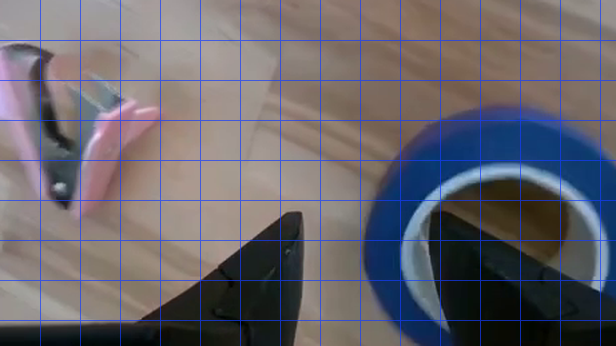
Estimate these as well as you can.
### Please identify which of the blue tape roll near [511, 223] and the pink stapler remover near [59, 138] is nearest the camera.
The blue tape roll

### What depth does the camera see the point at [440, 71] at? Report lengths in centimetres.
11.4 cm

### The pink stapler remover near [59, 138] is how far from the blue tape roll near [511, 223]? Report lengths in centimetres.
14.2 cm

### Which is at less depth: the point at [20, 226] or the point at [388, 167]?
The point at [388, 167]

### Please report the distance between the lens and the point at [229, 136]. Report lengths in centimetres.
13.9 cm

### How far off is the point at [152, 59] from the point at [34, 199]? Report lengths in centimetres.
8.0 cm

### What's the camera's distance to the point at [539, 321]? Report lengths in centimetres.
6.0 cm

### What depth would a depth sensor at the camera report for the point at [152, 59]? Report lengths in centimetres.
14.0 cm

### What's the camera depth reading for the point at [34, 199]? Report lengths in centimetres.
17.3 cm

